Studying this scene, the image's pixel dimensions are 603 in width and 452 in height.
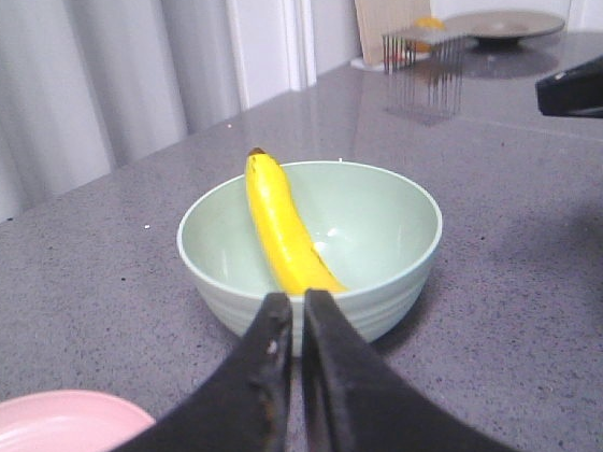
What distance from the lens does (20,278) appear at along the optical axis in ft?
1.689

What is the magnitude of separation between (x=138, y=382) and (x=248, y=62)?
61.2cm

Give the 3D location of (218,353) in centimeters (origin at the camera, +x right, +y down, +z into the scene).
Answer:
(-6.4, 9.8, 41.4)

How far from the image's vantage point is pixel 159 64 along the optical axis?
747mm

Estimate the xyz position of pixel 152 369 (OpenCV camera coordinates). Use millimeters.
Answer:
(-112, 107, 403)

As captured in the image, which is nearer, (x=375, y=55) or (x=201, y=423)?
(x=201, y=423)

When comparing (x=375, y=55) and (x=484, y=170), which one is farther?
(x=375, y=55)

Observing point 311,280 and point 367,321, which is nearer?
point 367,321

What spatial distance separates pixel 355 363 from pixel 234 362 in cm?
1.8

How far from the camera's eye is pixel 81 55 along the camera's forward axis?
0.659 meters

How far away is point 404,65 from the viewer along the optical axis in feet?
3.324

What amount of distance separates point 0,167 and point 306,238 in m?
0.420

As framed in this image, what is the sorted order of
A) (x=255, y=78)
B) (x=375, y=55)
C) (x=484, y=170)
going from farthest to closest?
(x=375, y=55) → (x=255, y=78) → (x=484, y=170)

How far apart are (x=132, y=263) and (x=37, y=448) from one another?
209 millimetres

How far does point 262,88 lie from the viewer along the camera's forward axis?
2.994ft

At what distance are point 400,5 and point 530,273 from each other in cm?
76.9

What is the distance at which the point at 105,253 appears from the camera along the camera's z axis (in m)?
0.543

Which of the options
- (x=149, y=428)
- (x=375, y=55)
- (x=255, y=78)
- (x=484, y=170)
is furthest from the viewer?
(x=375, y=55)

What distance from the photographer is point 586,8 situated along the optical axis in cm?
111.6

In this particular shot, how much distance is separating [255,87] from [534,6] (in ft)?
2.206

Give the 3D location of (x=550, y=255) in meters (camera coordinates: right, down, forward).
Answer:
(0.230, 0.027, 0.497)

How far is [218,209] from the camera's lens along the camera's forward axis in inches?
17.37

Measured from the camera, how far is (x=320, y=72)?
0.996 meters
